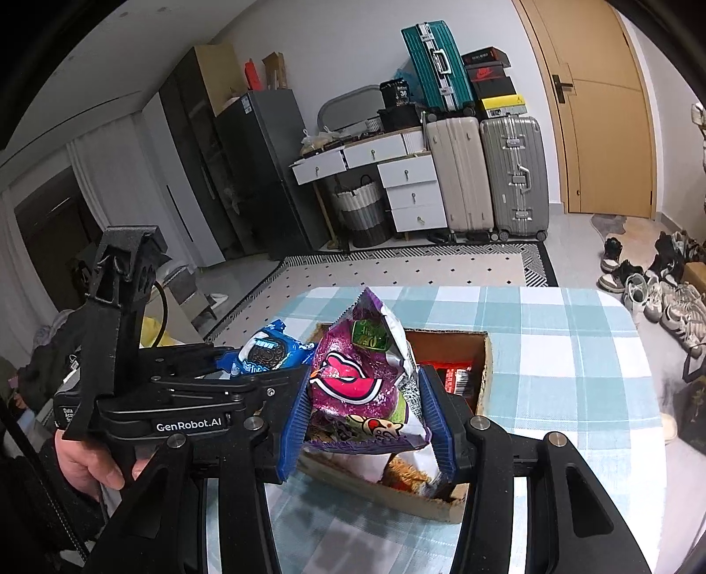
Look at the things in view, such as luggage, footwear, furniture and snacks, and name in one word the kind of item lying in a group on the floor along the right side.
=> Shoes
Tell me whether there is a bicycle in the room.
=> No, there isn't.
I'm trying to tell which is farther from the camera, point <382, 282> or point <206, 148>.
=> point <206, 148>
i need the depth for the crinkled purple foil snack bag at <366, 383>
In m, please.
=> around 0.10 m
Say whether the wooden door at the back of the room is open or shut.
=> It is shut.
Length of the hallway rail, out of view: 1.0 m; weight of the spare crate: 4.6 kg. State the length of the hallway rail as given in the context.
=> The hallway rail is 1.0 m long.
